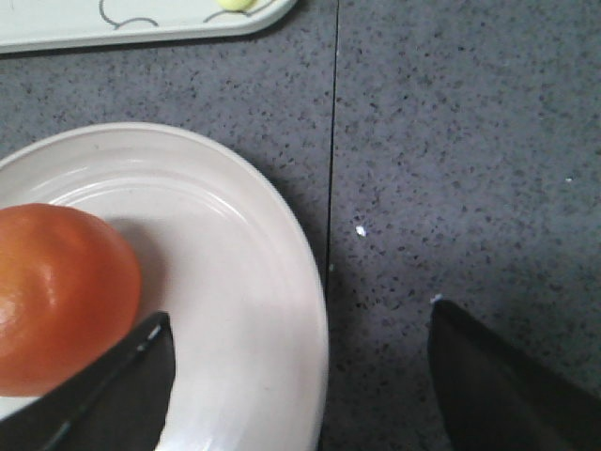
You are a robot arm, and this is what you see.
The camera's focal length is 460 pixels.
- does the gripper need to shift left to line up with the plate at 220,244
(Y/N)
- Y
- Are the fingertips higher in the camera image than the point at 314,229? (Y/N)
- N
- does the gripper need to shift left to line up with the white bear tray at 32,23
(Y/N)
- Y
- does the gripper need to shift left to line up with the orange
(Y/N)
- Y
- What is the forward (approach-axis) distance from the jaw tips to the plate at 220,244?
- Approximately 0.078 m
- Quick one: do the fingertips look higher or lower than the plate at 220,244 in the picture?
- Lower
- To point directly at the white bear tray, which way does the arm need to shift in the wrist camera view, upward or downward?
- Up
